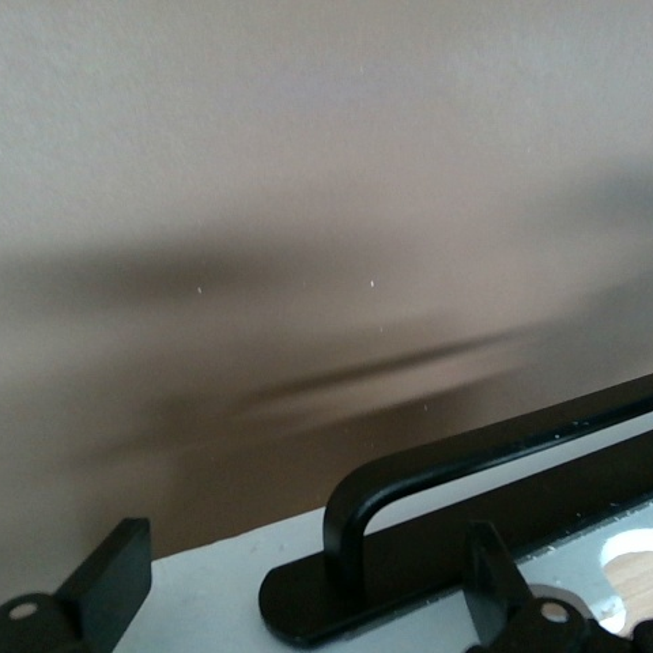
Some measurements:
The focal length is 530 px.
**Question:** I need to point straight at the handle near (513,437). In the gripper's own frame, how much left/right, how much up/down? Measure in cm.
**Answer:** 6.6 cm right, 2.8 cm up

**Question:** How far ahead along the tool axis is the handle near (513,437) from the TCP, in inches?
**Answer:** 0.3 in

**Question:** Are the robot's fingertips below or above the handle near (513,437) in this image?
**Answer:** below

